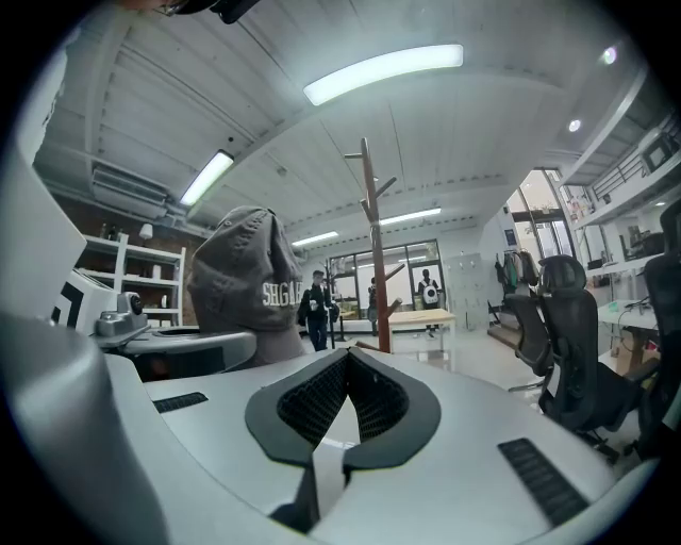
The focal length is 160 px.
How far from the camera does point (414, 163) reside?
6.401 feet

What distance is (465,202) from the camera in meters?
2.77

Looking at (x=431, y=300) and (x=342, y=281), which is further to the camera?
(x=342, y=281)

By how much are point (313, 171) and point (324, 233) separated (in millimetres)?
1599

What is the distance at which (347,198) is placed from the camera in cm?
279.1

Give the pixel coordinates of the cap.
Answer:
(243, 282)

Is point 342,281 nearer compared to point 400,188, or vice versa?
point 400,188

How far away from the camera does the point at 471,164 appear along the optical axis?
5.984ft

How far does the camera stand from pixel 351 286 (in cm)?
447.8

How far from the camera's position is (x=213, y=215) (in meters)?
2.59

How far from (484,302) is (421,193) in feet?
9.34

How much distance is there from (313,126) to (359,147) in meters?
0.62

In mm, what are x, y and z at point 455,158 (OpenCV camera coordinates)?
(1552, -1624, 1757)

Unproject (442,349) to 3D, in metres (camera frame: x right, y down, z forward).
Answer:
(1.644, 1.382, 2.398)

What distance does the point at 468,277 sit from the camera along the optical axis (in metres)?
3.19

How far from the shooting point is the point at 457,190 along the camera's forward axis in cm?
227.8

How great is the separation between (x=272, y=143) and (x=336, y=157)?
33.50 inches

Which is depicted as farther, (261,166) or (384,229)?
(384,229)

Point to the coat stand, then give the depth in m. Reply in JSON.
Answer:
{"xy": [375, 245], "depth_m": 0.474}
